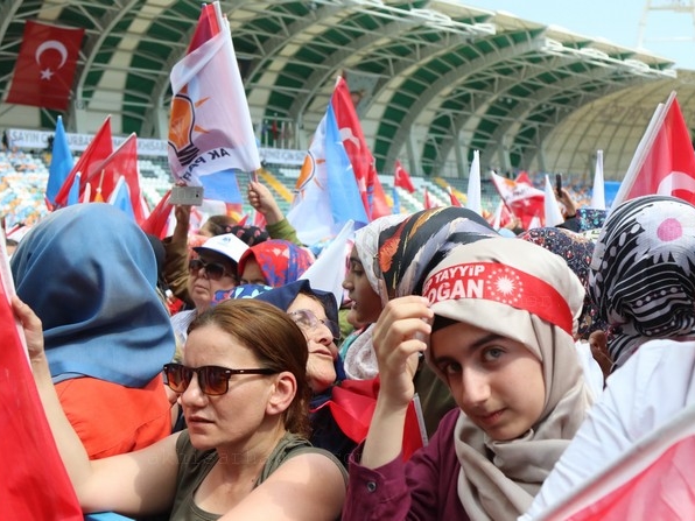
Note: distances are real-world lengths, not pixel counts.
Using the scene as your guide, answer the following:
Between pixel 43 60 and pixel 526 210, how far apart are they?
1703 cm

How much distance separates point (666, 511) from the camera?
0.85m

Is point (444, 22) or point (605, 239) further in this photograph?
point (444, 22)

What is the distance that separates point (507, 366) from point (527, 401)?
62 millimetres

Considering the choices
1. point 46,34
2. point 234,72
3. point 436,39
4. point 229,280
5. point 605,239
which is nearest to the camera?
point 605,239

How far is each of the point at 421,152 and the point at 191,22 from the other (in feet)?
42.5

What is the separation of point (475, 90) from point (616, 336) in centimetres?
3272

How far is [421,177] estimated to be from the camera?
33902mm

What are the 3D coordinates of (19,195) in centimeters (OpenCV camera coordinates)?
(-671, -134, 1952)

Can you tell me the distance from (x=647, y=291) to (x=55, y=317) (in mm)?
1277

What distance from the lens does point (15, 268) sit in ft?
7.53

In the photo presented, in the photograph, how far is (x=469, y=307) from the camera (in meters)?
1.47

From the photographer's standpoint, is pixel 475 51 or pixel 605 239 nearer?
pixel 605 239

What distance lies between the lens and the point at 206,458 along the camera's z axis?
201cm

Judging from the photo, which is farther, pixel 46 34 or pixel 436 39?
pixel 436 39

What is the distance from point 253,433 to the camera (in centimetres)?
189

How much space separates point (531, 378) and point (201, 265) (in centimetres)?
253

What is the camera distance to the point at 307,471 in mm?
1778

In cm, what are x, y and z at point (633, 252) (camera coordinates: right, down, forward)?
(57, -2, 189)

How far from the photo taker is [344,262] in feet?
13.2

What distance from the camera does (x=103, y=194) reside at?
20.9ft

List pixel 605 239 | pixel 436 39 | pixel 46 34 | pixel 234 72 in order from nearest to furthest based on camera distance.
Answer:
pixel 605 239 → pixel 234 72 → pixel 46 34 → pixel 436 39

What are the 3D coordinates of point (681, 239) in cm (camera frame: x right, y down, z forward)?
(65, -4, 184)
